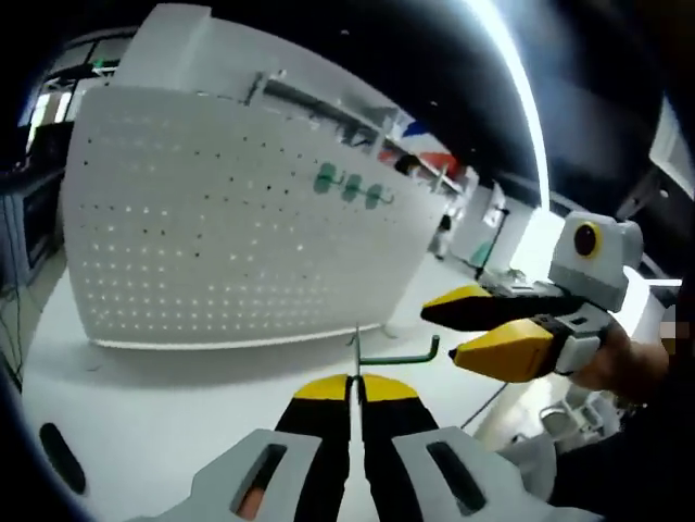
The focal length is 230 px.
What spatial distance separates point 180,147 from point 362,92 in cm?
326.3

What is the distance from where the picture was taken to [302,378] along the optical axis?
0.364 meters

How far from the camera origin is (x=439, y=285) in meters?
1.241

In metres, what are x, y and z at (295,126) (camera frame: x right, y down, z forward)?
(-0.069, -0.173, 0.245)

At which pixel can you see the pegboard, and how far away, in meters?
[217, 228], 0.254 meters

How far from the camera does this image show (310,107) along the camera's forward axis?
220.2cm

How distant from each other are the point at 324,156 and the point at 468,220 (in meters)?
5.380

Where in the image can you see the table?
(163,402)

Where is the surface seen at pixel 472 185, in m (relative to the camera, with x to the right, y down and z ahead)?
(2.802, -1.855, 4.577)

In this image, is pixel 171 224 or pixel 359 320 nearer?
pixel 171 224

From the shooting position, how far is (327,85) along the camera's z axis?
7.368 feet

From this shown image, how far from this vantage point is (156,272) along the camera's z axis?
8.76 inches

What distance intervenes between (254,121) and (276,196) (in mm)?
104

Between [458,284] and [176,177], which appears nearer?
[176,177]

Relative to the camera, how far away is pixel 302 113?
7.382ft

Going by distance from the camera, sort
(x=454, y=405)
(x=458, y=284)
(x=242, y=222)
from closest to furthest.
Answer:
(x=242, y=222), (x=454, y=405), (x=458, y=284)

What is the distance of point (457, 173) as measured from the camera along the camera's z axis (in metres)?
4.367

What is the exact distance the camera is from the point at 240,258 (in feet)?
0.964

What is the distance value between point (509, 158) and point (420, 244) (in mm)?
4246
